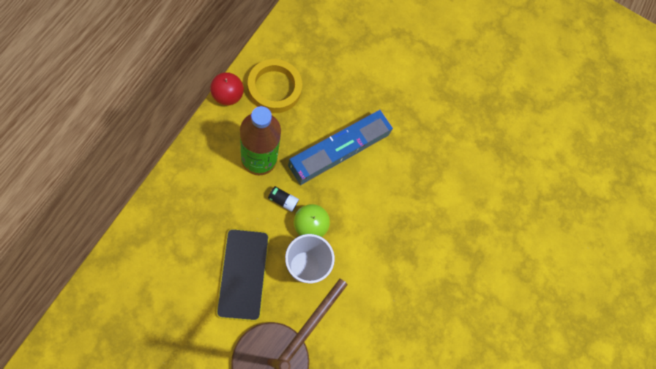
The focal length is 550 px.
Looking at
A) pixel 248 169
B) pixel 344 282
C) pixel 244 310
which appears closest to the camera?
pixel 344 282

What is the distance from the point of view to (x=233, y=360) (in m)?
0.888

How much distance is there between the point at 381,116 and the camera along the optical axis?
3.374 feet

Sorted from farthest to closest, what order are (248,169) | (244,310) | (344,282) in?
(248,169) → (244,310) → (344,282)

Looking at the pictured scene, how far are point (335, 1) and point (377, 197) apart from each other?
426 mm

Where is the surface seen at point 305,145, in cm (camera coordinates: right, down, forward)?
(-4.2, -7.4, 103.2)

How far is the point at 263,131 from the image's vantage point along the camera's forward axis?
0.851 meters

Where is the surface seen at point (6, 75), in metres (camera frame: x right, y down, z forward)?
(-1.069, -0.361, 1.816)

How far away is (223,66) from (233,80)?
0.992m

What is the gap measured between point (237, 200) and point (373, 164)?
264 millimetres

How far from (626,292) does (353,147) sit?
58.5cm

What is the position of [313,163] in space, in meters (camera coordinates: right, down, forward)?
(-0.026, -0.037, 0.982)

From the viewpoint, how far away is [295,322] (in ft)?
3.062

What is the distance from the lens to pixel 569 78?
3.806 ft

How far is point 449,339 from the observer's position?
0.961 meters

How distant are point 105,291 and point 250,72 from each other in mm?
466

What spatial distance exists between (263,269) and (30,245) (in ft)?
3.533

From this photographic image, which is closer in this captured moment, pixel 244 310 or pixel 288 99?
pixel 244 310

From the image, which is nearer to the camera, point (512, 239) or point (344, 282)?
point (344, 282)

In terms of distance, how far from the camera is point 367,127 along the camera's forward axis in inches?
40.07

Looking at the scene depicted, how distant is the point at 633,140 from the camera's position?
1.136m

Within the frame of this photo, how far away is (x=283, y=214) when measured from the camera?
3.237 ft

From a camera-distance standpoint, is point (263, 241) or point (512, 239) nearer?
point (263, 241)
